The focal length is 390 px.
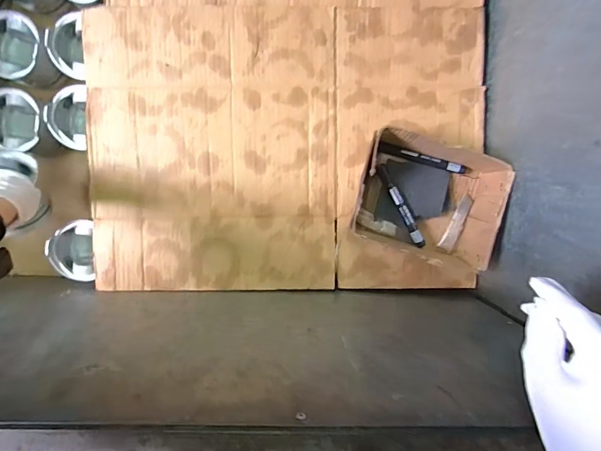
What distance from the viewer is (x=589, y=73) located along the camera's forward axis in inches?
15.34

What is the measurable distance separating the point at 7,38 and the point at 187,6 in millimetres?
334

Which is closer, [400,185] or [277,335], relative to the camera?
[277,335]

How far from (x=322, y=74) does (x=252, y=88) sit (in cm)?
11.4

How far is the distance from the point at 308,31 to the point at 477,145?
1.061 feet

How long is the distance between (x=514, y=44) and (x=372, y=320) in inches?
16.91

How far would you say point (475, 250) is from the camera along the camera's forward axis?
1.882 feet

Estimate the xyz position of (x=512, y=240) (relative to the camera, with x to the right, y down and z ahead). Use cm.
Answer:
(29.9, 2.1, 53.8)

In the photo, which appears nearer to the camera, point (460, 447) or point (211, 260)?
point (460, 447)

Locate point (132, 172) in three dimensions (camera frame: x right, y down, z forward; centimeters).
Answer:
(-27.2, -8.6, 63.1)

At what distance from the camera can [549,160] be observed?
1.495ft

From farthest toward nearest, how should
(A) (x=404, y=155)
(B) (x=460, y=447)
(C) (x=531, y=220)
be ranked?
(A) (x=404, y=155) → (C) (x=531, y=220) → (B) (x=460, y=447)

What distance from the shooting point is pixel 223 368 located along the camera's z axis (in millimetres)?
365

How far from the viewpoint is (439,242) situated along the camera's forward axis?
2.048ft

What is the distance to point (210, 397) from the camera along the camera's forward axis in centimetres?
31.4

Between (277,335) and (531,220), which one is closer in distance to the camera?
(277,335)

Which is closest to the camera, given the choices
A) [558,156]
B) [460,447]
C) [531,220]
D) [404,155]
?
[460,447]

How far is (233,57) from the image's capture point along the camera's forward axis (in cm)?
60.5

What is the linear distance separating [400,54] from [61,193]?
653 mm

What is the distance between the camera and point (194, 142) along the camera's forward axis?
0.621 meters

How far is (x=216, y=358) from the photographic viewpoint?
38.5 cm

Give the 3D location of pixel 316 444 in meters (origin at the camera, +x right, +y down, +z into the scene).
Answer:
(0.012, 0.156, 0.275)

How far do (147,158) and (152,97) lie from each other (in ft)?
0.317
